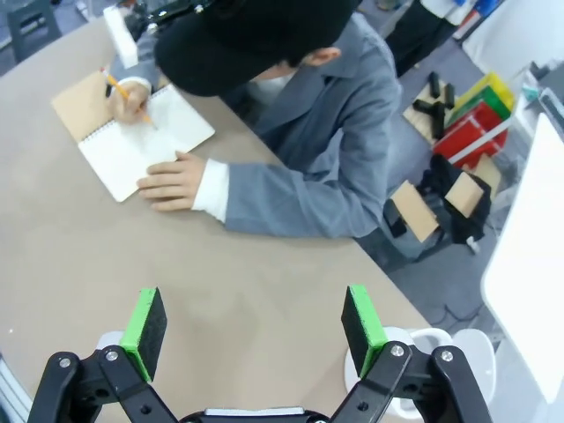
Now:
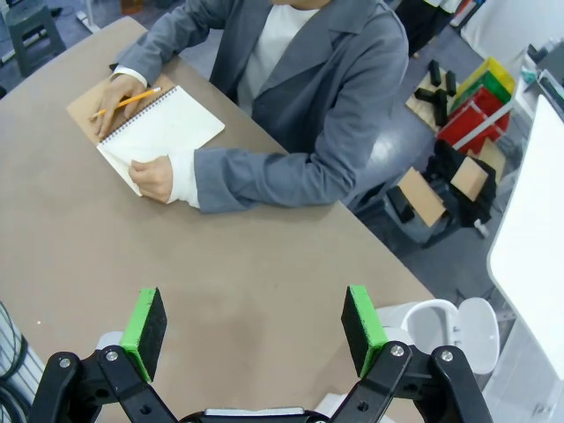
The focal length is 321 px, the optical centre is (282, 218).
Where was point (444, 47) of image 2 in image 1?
[445, 59]
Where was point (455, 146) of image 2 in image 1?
[450, 160]
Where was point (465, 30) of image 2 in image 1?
[467, 43]
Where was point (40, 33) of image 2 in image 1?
[38, 21]
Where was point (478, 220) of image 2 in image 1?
[471, 237]
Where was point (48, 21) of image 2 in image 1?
[47, 10]
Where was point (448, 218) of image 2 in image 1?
[439, 233]
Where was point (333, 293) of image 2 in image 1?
[321, 314]
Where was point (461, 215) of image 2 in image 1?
[453, 231]
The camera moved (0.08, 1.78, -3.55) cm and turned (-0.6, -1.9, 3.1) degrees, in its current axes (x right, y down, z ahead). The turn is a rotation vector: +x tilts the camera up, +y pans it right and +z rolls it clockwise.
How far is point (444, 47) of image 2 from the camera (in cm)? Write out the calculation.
Same point in image 1: (445, 59)
Lens distortion: too large to triangulate
Depth ≈ 251.5 cm
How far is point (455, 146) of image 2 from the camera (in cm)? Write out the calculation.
Same point in image 1: (450, 160)
Lens distortion: too large to triangulate
Depth ≈ 178.9 cm
